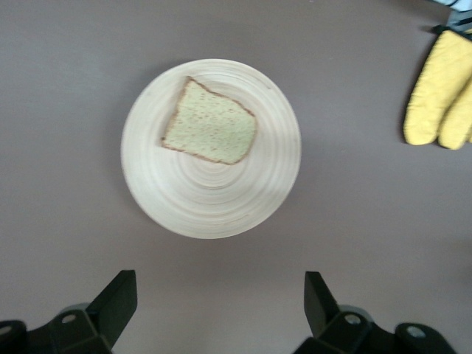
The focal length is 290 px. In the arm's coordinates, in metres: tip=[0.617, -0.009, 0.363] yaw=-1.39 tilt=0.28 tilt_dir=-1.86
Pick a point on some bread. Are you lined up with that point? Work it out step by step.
Bread: at (210, 123)
Spot straight below the gripper: (182, 175)
Error right in the image ≈ 0.049 m
Error up in the image ≈ 0.088 m
Image right, in the arm's axes = (cos(yaw), sin(yaw)) = (cos(-1.39), sin(-1.39)) = (0.180, -0.984)
Image up, in the arm's axes = (-sin(yaw), cos(yaw)) = (0.984, 0.180)
Move = error right × image right + error up × image up = 0.049 × (0.180, -0.984) + 0.088 × (0.984, 0.180) = (0.095, -0.032) m
New position = tip + move = (0.617, -0.009) + (0.095, -0.032) = (0.712, -0.041) m
Length of the move = √(0.095² + (-0.032)²) = 0.100 m
Lined up (within 0.02 m)? 0.100 ≥ 0.02, so no
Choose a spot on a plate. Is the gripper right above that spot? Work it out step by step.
Plate: at (213, 199)
Spot straight below the gripper: (182, 175)
Error right in the image ≈ 0.052 m
Error up in the image ≈ -0.048 m
Image right, in the arm's axes = (cos(yaw), sin(yaw)) = (cos(-1.39), sin(-1.39)) = (0.180, -0.984)
Image up, in the arm's axes = (-sin(yaw), cos(yaw)) = (0.984, 0.180)
Move = error right × image right + error up × image up = 0.052 × (0.180, -0.984) + (-0.048) × (0.984, 0.180) = (-0.038, -0.060) m
New position = tip + move = (0.617, -0.009) + (-0.038, -0.060) = (0.579, -0.069) m
Length of the move = √((-0.038)² + (-0.060)²) = 0.071 m
Lined up (within 0.02 m)? 0.071 ≥ 0.02, so no
